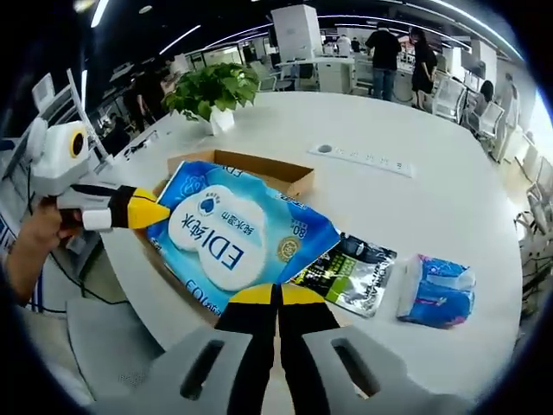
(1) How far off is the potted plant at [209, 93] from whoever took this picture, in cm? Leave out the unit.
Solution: 52.4
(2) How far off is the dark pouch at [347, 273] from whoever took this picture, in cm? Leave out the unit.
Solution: 25.1
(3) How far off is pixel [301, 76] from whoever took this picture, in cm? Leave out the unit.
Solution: 357.9
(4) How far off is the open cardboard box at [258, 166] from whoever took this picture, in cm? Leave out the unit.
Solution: 42.1
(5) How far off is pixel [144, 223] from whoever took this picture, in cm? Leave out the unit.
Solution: 14.3
